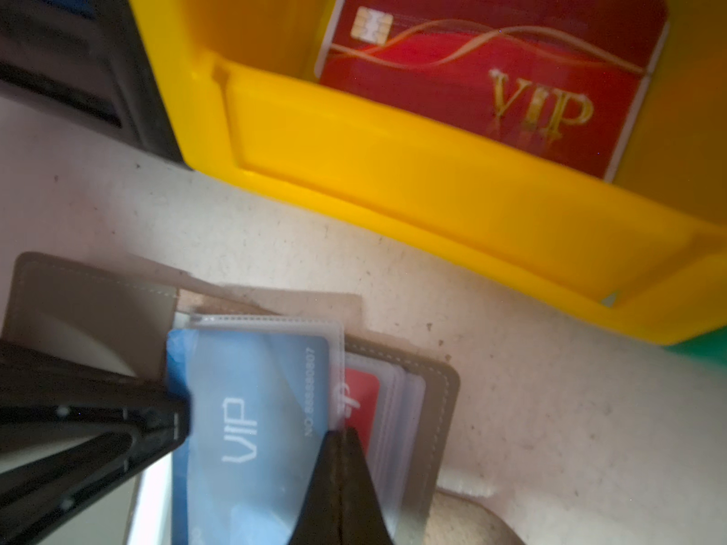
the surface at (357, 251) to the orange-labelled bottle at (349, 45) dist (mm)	No orange-labelled bottle visible
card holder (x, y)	(87, 302)
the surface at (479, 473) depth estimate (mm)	106
